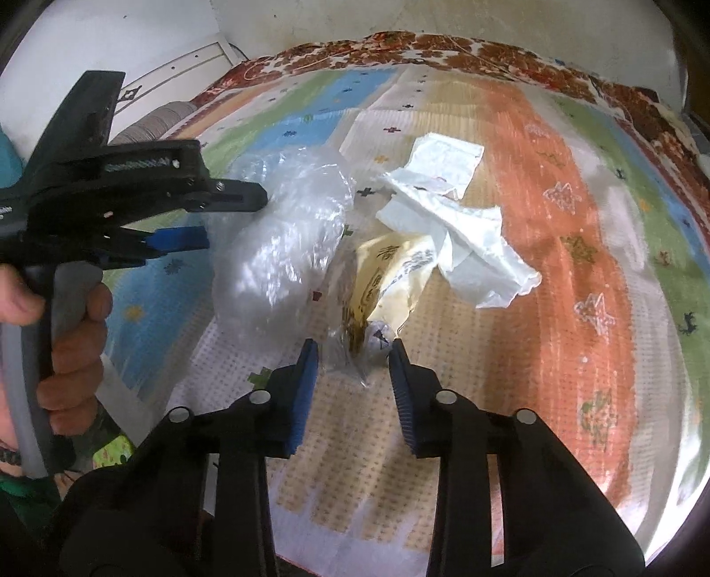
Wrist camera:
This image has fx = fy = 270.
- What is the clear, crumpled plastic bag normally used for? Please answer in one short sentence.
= It is normally used for holding or carrying things.
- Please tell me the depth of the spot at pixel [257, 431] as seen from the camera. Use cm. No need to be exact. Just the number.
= 6
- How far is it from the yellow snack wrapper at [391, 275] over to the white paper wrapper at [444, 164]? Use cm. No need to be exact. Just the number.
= 16
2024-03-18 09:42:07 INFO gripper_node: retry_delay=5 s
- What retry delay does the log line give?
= 5 s
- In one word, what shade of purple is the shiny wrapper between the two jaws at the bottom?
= Yellow
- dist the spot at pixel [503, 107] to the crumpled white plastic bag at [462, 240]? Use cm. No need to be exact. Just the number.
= 34
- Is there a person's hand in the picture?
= Yes, at the left edge.
